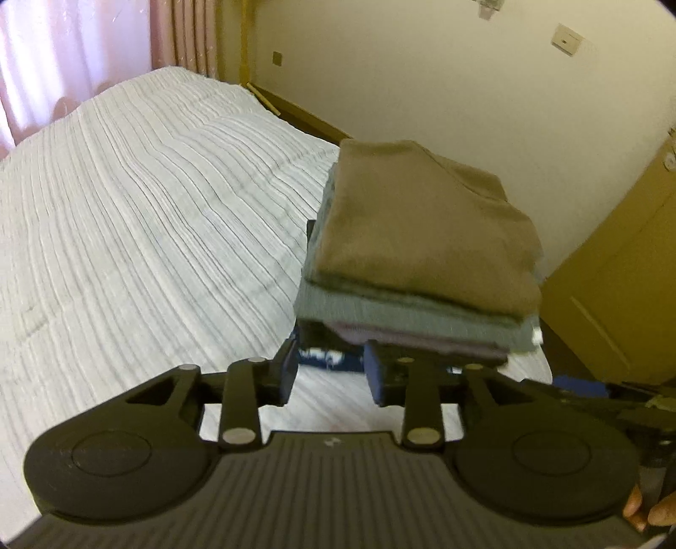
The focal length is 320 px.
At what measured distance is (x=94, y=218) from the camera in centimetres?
46.6

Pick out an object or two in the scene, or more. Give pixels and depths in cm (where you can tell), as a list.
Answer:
- bed [148,220]: 48.3 cm
- wooden door [625,275]

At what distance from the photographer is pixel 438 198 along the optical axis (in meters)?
0.349

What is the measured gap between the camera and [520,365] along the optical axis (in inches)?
19.98

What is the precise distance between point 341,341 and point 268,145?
0.457m

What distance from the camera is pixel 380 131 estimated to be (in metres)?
1.417

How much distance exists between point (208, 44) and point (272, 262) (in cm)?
156.1

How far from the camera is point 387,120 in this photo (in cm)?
134.9

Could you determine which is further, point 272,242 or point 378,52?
point 378,52

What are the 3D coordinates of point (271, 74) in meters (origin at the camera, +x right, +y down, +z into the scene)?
(-0.414, -1.252, 1.608)

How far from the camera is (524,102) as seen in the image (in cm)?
86.7

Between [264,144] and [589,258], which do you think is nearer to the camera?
[264,144]

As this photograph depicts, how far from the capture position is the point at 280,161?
59.0cm

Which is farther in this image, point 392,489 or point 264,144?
point 264,144

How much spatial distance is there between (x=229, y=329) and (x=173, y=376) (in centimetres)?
35.1

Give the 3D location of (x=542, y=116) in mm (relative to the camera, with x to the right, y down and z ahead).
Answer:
(734, -586, 850)

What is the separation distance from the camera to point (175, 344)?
0.391 metres

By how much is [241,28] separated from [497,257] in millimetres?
1851
